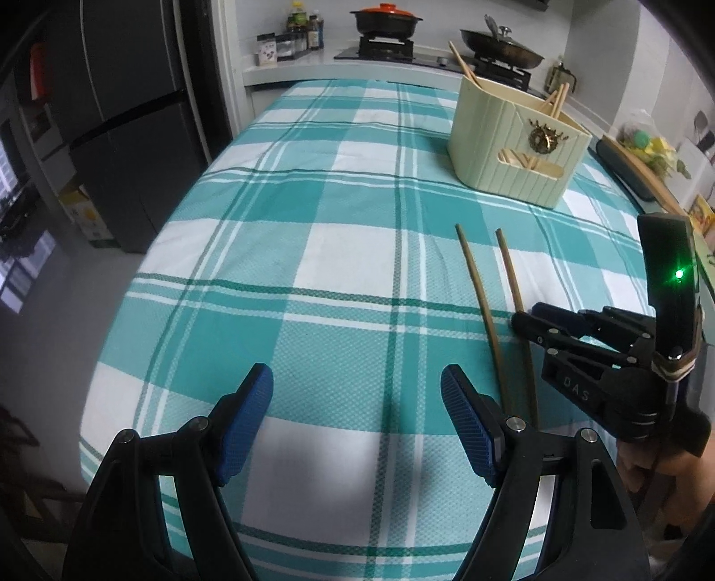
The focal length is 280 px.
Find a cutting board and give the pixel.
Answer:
[639,165]

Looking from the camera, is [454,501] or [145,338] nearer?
[454,501]

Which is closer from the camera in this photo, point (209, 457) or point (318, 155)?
point (209, 457)

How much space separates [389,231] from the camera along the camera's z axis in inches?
9.66

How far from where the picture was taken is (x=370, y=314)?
0.651 feet

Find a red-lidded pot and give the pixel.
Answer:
(384, 17)

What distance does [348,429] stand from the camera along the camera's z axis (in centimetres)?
15.3

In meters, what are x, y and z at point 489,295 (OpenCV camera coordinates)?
(0.112, 0.000, 0.210)

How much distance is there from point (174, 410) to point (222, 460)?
125mm

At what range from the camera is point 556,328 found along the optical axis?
14.5cm

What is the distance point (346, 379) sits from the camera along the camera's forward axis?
171 mm

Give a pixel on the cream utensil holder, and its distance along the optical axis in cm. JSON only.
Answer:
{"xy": [513, 151], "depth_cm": 24.4}

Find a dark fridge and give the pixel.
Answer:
(125,111)

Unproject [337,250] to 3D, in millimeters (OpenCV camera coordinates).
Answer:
(-15, -38, 231)

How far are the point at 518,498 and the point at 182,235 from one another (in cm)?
31.5

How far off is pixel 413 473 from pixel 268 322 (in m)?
0.141

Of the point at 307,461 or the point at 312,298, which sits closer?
the point at 307,461

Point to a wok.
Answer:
(500, 45)

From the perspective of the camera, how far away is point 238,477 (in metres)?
0.130

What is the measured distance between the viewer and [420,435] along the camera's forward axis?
0.151 m

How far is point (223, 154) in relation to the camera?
333mm

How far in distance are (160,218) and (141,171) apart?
259mm
